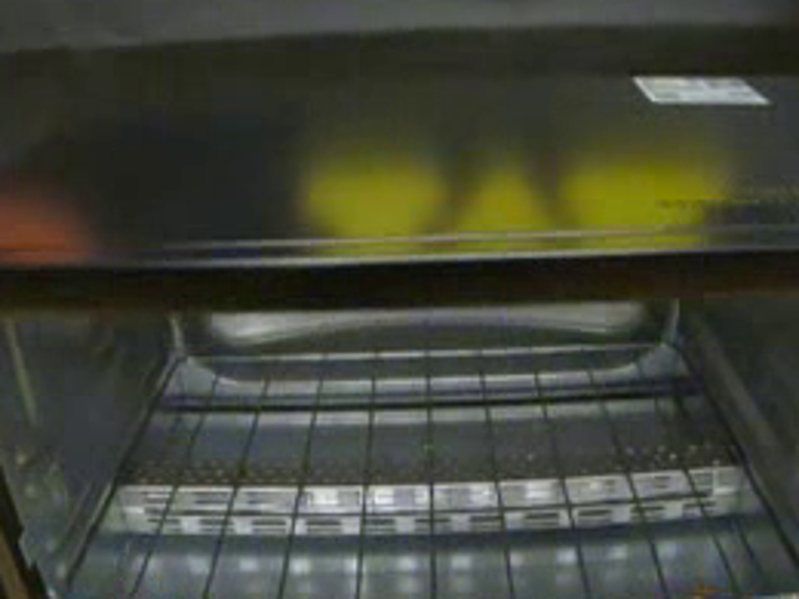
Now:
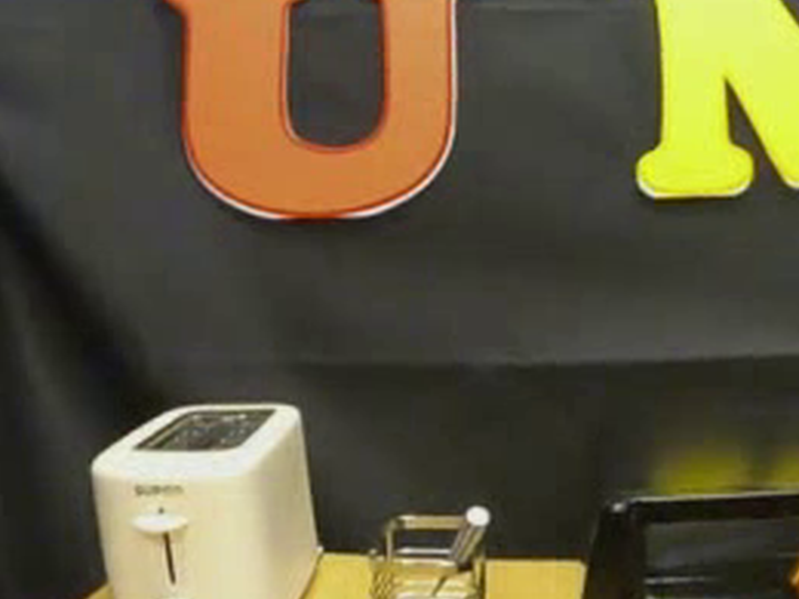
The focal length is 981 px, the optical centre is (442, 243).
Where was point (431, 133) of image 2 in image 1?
out of view
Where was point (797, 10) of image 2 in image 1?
out of view
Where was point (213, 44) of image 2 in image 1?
out of view
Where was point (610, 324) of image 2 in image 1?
[230, 3]
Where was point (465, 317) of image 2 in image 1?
[48, 5]
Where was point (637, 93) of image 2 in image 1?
out of view
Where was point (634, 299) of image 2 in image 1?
out of view
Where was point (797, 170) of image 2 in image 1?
out of view
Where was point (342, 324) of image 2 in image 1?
out of view
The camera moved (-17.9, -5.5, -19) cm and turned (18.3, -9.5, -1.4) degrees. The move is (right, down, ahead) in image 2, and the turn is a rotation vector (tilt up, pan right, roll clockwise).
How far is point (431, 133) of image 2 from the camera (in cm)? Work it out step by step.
Same point in image 1: out of view, so can't triangulate
Depth ≈ 87.7 cm
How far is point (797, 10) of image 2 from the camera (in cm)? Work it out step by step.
Same point in image 1: out of view, so can't triangulate
Depth ≈ 86.9 cm
